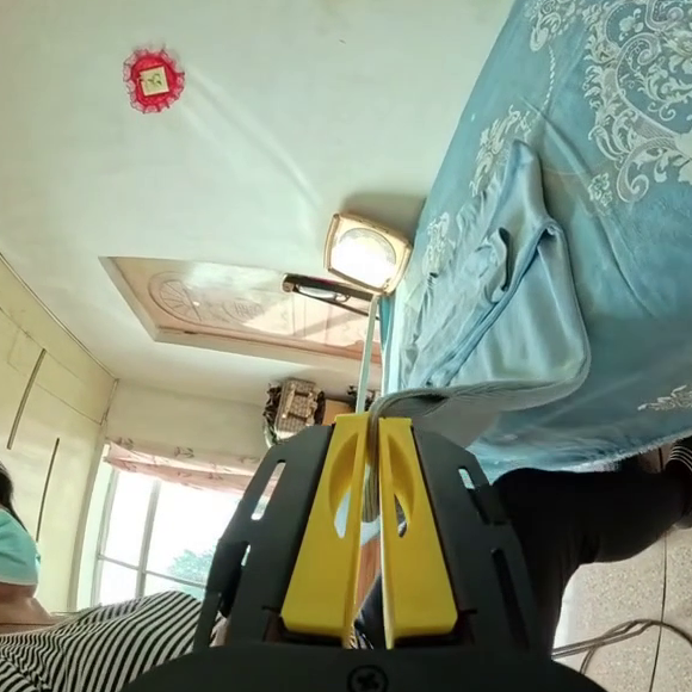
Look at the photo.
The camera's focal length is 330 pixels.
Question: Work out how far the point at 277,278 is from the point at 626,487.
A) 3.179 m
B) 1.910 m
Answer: B

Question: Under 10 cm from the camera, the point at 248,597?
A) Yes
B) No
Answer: A

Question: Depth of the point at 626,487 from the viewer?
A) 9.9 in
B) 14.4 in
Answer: B

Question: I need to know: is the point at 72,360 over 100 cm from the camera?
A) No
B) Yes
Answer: B

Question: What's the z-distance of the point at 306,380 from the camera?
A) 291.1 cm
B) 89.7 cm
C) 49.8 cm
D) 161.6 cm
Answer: A

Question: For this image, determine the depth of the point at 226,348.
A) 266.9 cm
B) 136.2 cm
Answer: A

